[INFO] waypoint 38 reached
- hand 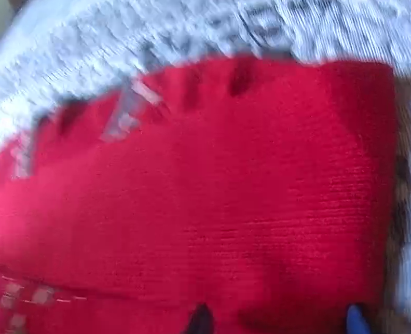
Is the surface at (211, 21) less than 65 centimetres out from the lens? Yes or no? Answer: Yes
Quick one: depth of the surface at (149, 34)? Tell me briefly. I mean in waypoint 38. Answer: The range from the camera to the surface at (149, 34) is 31.5 centimetres.
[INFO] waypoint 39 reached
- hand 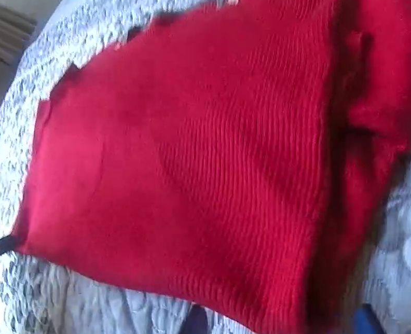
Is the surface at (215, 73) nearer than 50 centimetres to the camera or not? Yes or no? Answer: Yes
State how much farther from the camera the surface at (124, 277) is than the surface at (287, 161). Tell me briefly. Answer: The surface at (124, 277) sits deeper in the scene than the surface at (287, 161), by 5.4 centimetres.
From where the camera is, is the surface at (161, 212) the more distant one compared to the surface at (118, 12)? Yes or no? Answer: No
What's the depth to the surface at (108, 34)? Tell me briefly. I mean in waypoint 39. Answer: The camera is separated from the surface at (108, 34) by 45.8 centimetres.
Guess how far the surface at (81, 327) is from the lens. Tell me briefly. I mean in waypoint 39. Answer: From where the picture was taken, the surface at (81, 327) is about 24.4 centimetres away.
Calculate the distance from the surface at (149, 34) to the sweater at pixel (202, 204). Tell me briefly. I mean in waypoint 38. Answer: Straight-line distance, the surface at (149, 34) to the sweater at pixel (202, 204): 23.1 centimetres.
